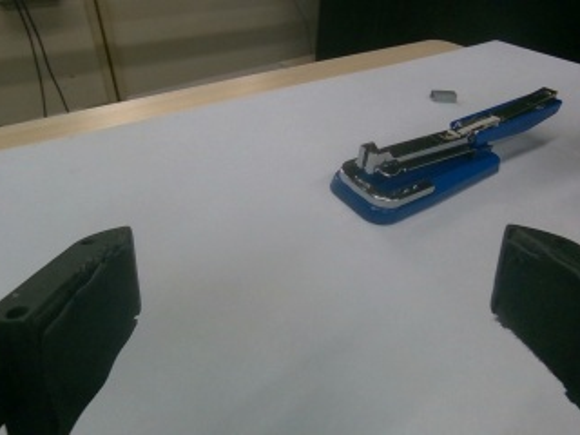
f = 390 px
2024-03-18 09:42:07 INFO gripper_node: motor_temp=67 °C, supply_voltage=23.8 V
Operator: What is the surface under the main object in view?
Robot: A white tabletop
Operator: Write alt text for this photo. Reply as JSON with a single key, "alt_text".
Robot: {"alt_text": "An opened blue stapler on a white tabletop, with a small silvery piece behind it and two dark gripper fingers at the sides."}
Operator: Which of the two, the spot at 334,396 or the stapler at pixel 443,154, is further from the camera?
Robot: the stapler at pixel 443,154
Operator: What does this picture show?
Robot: It shows a white work surface seen between two dark gripper fingers, with an open blue stapler and a small metallic grey piece lying on it.
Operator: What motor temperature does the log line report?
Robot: 67 °C
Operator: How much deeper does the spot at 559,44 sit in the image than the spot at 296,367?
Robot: roughly 59.1 cm
